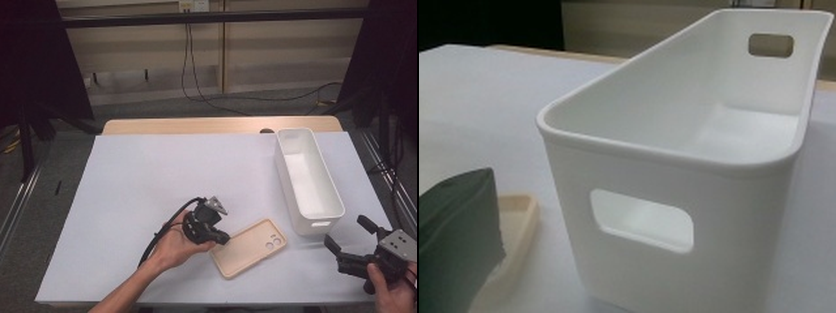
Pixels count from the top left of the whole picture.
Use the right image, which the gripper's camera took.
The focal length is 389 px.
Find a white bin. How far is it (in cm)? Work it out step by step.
Pixel: (735, 237)
Endpoints: (537, 122), (791, 181)
Size in pixels = sqrt((791 - 537)^2 + (181 - 122)^2) = 261 px
Real size ≈ 9.2 cm
Depth = focal length * real size / size in pixels = 389 * 9.2 / 261 = 13.7 cm
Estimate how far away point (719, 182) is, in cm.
11.8
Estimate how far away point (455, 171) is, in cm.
30.7
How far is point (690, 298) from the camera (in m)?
0.16
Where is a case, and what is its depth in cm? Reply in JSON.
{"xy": [512, 217], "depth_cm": 25.1}
